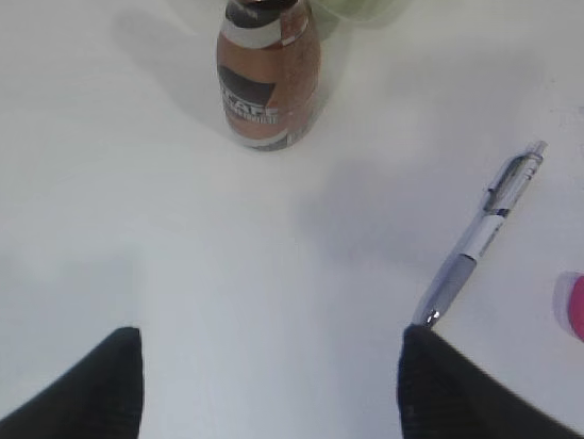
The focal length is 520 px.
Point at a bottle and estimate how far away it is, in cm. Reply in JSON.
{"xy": [268, 43], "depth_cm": 24.5}
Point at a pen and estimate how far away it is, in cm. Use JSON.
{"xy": [505, 190], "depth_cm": 33.2}
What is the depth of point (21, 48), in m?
0.374
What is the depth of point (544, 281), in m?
0.325
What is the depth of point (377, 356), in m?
0.316
